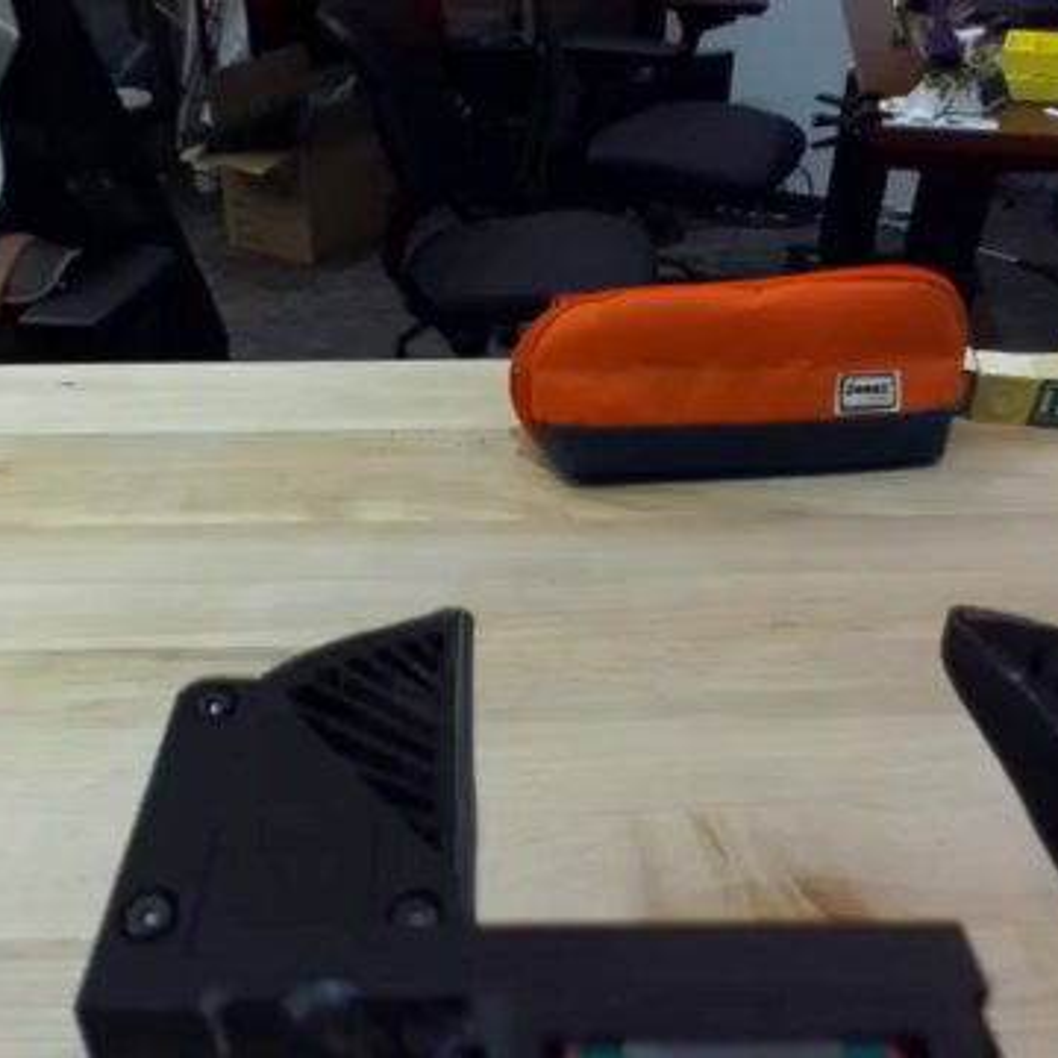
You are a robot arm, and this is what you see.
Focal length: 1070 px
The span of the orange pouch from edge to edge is 9.9 centimetres.
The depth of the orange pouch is 53.1 centimetres.
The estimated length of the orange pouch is 23.4 centimetres.
